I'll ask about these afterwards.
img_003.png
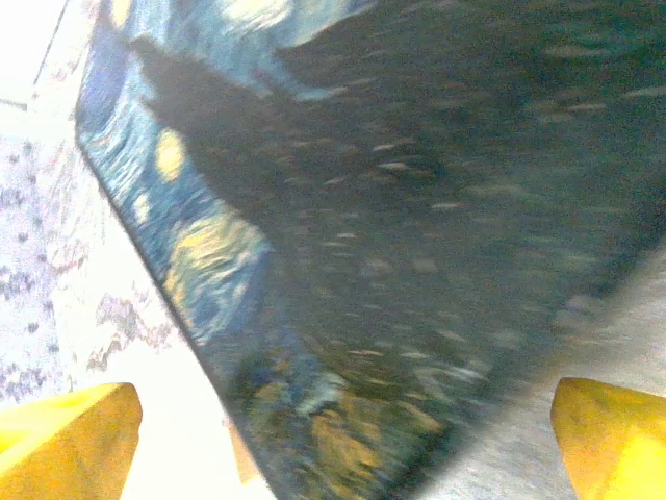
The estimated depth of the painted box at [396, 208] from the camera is 0.064 metres.
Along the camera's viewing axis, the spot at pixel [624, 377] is 0.115 metres out.
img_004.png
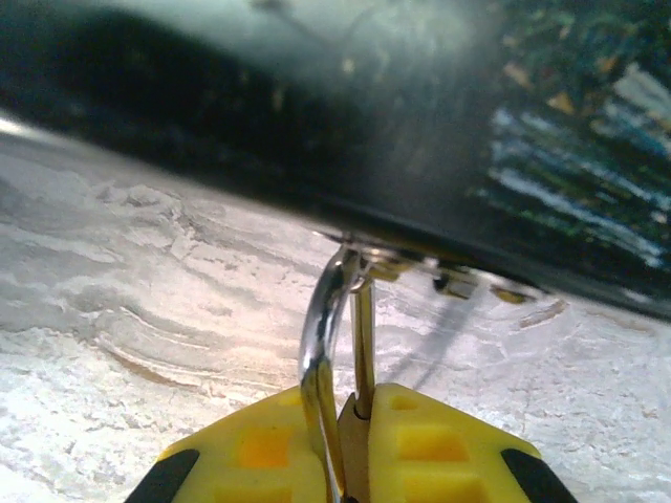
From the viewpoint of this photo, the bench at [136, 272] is 0.101 metres away.
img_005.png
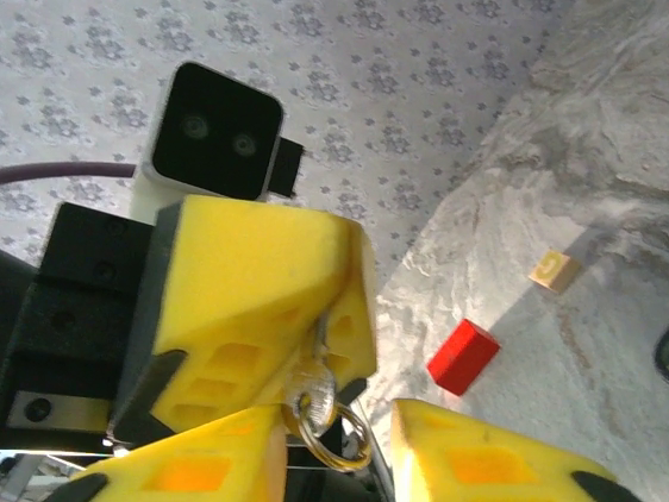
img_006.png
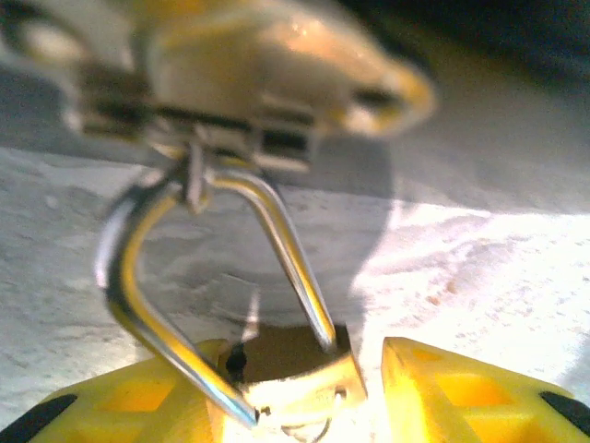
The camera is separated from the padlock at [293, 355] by 0.089 metres.
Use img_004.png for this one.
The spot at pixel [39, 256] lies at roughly 0.093 metres from the camera.
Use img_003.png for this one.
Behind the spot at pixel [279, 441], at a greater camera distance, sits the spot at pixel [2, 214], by 0.413 metres.
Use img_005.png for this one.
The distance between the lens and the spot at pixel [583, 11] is 0.595 metres.
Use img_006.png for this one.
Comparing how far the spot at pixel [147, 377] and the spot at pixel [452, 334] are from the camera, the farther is the spot at pixel [452, 334].
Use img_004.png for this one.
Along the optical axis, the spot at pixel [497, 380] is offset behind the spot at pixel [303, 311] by 0.032 metres.
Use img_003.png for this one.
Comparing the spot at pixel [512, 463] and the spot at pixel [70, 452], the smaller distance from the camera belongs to the spot at pixel [70, 452].
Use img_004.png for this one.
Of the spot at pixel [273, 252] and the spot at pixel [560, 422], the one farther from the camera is the spot at pixel [560, 422].
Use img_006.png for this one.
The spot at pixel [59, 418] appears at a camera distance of 0.058 metres.
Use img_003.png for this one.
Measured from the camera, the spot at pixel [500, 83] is 0.054 metres away.
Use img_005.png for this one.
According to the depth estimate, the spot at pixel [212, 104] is 0.162 metres from the camera.
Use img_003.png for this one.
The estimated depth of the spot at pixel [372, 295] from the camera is 0.067 metres.
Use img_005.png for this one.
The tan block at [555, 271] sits 0.376 metres from the camera.
